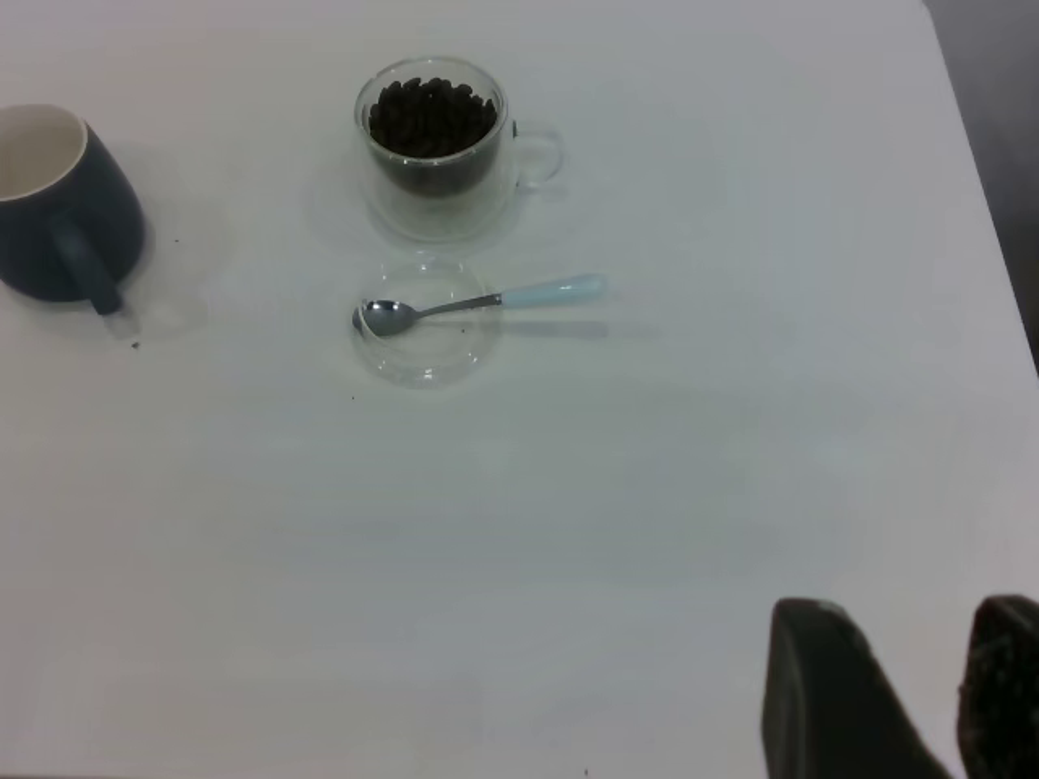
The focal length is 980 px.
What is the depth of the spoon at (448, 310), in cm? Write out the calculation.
True span: about 14.6 cm
Endpoints: (352, 322), (604, 291)
Span in pixels = sqrt((604 - 352)^2 + (322 - 291)^2) = 254 px
Distance from the camera = focal length * true span / span in pixels = 980 * 14.6 / 254 = 56.3 cm
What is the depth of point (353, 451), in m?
0.52
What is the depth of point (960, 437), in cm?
52.0
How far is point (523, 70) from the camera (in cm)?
67.0
